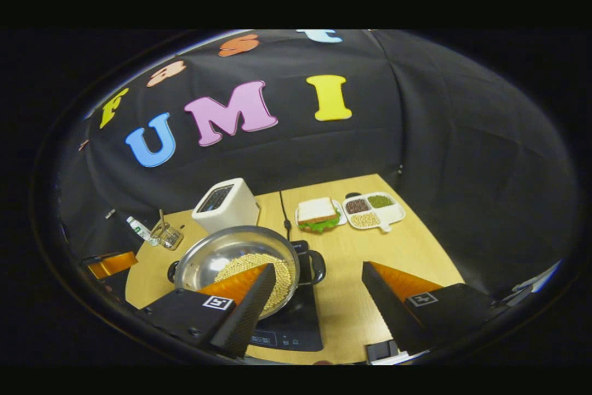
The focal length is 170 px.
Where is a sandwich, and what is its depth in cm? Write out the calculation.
Position in the image: (318, 214)
Opposite edges: (297, 220), (338, 210)
Apparent span = sqrt((338 - 297)^2 + (220 - 210)^2) = 42 px
Real span ≈ 10.1 cm
Depth = focal length * real span / apparent span = 170 * 10.1 / 42 = 40.9 cm
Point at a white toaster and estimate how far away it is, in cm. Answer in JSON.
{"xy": [226, 209], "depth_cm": 35.1}
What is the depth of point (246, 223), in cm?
43.6
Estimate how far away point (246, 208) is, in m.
0.453
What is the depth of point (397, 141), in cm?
58.8
